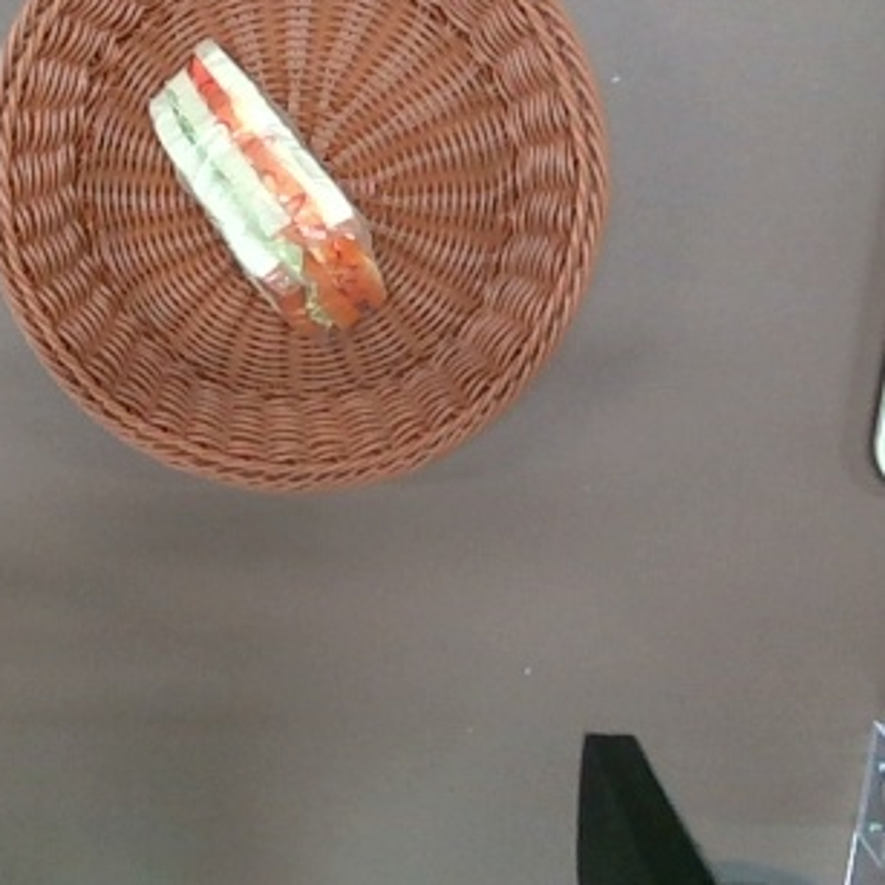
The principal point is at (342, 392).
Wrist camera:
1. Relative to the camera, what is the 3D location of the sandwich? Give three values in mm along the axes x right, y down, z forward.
(-34, -86, 470)
